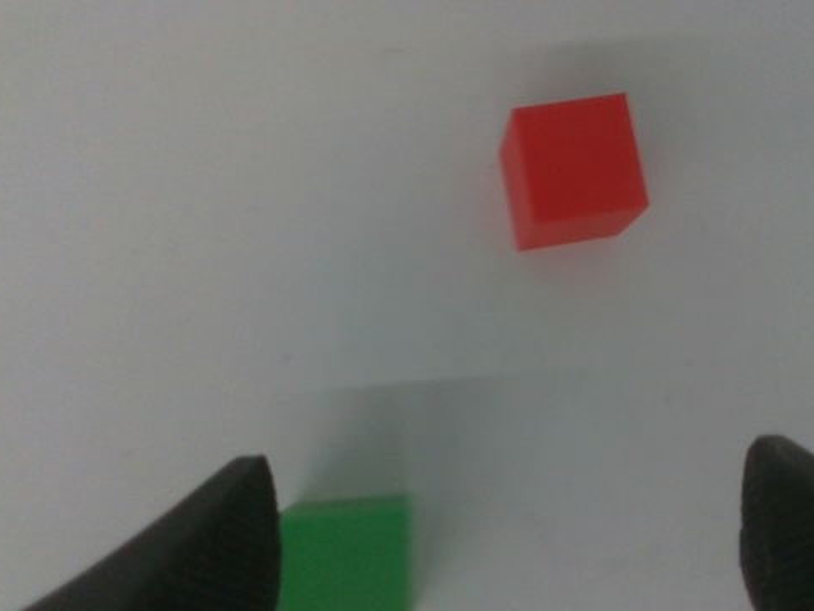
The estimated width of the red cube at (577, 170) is 0.061 metres.
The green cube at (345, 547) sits 0.276 metres from the camera.
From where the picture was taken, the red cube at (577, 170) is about 0.308 metres away.
